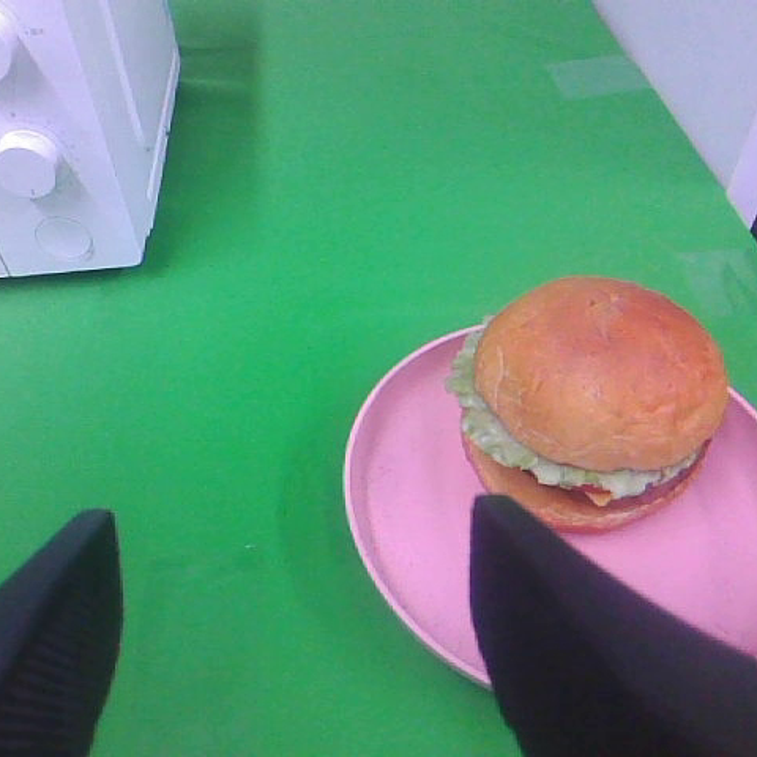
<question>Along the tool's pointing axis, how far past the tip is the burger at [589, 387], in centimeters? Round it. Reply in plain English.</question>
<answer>Projected onto the approach axis, the distance from the fingertips to the burger at [589, 387] comes to 20cm.</answer>
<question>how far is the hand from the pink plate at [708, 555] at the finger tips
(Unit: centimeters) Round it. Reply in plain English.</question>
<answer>The pink plate at [708, 555] is located 32cm from the end effector's fingertips.</answer>
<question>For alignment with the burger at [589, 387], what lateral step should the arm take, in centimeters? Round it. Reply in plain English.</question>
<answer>I need to move sideways to line up with the burger at [589, 387], and the move is 13cm right.</answer>
